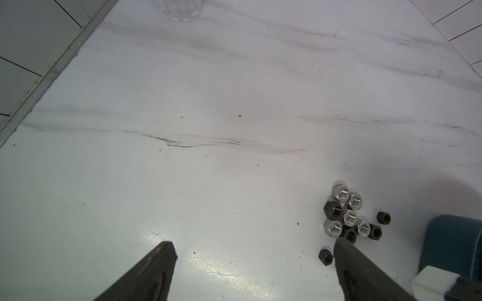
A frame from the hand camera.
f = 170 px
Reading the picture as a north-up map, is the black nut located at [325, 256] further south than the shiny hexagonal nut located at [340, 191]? yes
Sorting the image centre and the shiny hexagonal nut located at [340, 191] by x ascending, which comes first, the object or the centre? the centre
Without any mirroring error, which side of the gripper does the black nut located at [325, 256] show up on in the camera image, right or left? right
